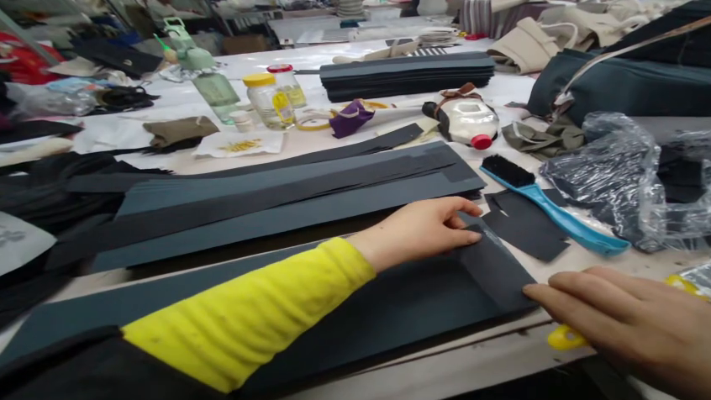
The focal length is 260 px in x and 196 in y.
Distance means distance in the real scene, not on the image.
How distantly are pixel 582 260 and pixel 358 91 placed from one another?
0.675 metres

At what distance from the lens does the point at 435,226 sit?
199 millimetres

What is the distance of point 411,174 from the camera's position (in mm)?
352

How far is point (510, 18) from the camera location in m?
1.011

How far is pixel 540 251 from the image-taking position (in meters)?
0.270

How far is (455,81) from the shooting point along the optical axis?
0.649 m

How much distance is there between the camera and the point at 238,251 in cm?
35.0

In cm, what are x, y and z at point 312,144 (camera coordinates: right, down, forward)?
(-8.3, -14.8, 54.4)

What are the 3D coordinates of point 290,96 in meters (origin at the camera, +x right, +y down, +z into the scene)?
(-0.163, -0.359, 0.704)

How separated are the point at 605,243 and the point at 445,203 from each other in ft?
0.652

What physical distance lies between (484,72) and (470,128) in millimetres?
392

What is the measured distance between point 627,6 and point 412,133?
1.296 m

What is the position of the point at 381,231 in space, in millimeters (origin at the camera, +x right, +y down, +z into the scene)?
(19, 30, 190)

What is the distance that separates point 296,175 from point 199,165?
261 millimetres

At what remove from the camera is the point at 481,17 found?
121.8cm

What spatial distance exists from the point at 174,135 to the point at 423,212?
2.130 feet

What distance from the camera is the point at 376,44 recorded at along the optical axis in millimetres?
1374

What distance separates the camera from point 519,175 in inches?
13.14
